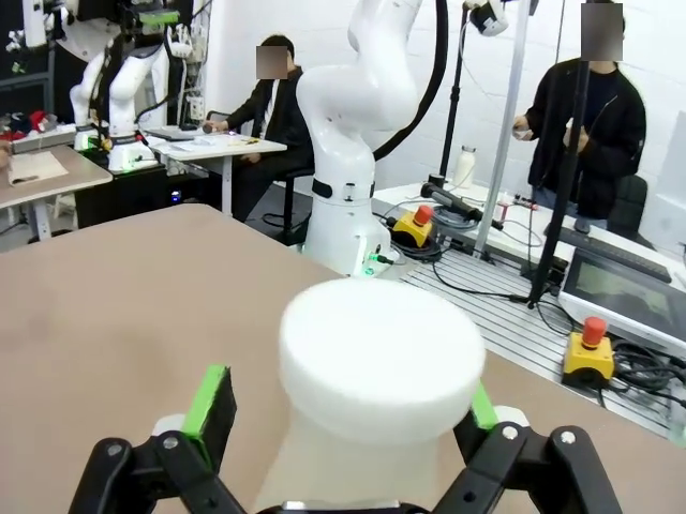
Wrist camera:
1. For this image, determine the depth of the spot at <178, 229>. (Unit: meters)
0.567 meters
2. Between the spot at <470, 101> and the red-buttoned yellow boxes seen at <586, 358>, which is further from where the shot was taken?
the spot at <470, 101>
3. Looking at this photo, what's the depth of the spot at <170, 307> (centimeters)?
38.0 centimeters
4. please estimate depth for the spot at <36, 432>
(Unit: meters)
0.207 meters
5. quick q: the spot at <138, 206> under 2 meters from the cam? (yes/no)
yes
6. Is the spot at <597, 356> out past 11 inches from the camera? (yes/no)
yes
